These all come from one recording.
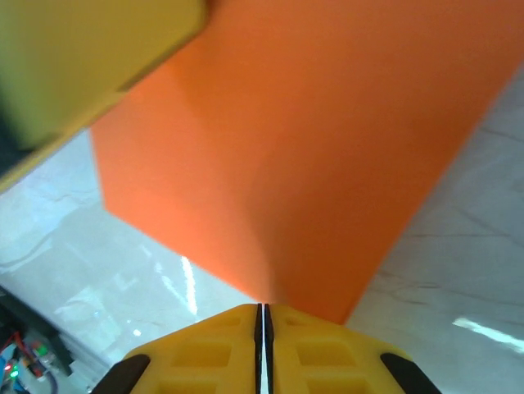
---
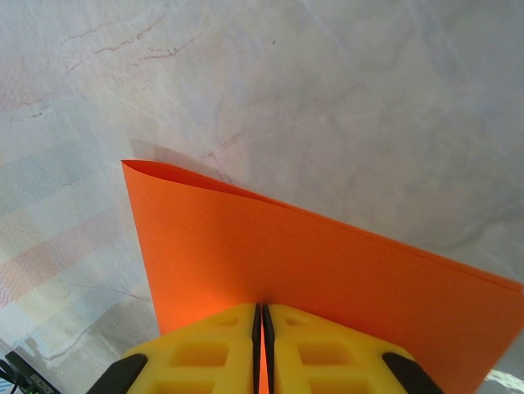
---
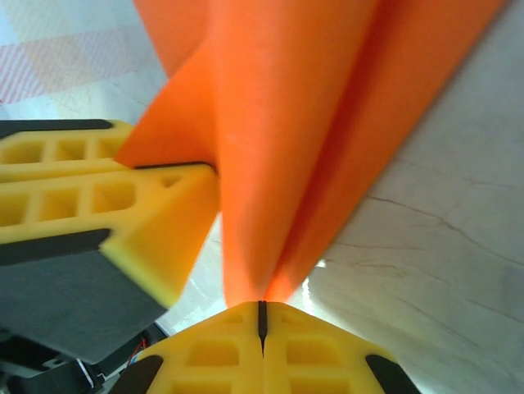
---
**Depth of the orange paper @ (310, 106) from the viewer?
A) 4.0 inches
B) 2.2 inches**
B)

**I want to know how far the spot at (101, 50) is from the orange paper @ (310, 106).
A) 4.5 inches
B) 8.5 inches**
A)

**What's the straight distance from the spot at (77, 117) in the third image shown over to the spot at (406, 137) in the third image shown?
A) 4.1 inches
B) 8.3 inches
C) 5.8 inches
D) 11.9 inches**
B)

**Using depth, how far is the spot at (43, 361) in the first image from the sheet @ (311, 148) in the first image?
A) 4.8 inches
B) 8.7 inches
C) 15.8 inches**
C)

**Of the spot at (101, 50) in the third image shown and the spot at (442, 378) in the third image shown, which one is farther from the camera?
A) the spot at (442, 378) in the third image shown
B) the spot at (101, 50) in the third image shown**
B)

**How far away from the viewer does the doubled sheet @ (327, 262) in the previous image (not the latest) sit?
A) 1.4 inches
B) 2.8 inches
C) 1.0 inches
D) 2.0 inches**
B)

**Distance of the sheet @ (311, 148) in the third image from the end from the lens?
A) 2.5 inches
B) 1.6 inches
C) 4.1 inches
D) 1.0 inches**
A)

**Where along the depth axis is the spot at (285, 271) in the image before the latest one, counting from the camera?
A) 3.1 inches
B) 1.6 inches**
A)

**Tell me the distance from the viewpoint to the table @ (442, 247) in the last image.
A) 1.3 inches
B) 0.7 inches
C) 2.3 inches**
C)

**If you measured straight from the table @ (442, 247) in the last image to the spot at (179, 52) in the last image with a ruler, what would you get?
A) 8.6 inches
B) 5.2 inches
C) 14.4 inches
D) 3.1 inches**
D)

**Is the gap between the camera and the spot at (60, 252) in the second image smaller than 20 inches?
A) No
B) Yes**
B)

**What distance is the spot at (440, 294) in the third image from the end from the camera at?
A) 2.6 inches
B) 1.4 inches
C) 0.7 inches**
A)

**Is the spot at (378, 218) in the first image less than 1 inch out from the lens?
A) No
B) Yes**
A)

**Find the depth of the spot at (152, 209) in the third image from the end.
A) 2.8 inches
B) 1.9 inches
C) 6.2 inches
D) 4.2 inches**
D)

